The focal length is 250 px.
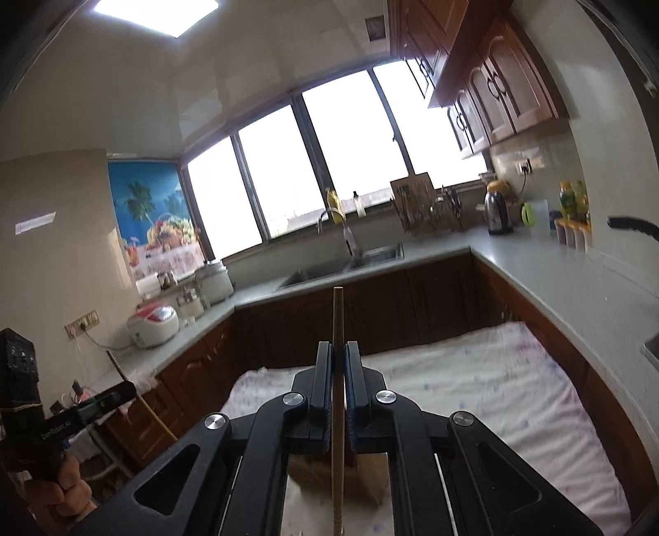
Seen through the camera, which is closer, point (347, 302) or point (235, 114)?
point (347, 302)

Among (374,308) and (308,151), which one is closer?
(374,308)

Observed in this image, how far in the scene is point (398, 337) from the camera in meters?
1.354

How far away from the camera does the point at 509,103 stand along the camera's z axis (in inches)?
23.82

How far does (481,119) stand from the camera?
0.916m

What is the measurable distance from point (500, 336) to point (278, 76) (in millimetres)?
2052

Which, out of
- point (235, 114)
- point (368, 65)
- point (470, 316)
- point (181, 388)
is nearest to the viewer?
point (181, 388)

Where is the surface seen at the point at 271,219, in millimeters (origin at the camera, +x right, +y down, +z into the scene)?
(-535, -538, 2057)

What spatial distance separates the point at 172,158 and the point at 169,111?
802 mm

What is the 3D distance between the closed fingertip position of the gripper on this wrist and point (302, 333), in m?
1.375

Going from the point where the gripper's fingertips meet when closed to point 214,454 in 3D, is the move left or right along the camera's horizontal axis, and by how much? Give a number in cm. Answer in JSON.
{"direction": "left", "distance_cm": 3.5}

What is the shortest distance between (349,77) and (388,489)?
2.334 metres

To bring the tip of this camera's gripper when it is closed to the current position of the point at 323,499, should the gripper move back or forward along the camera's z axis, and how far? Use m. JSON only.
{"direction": "forward", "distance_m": 0.152}

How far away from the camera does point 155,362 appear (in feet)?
3.042

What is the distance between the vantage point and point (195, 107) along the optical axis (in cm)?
135.5

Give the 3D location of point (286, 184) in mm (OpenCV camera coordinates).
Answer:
(-389, -797, 1940)

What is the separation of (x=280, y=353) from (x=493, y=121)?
175.5 centimetres

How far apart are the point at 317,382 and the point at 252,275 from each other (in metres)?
2.128

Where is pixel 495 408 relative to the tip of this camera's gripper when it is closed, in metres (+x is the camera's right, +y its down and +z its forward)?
(0.274, 0.178, 0.201)

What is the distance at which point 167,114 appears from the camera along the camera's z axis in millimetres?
1246

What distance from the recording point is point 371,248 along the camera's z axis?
70.57 inches

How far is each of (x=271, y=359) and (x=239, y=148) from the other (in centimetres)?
176.3

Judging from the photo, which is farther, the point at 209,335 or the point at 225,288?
the point at 225,288

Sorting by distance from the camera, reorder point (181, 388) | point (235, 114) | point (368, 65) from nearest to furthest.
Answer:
point (181, 388), point (368, 65), point (235, 114)

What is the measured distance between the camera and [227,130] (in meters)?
1.829

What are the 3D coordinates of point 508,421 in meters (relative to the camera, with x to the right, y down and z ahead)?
(0.279, 0.224, 0.292)

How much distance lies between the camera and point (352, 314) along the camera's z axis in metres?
1.367
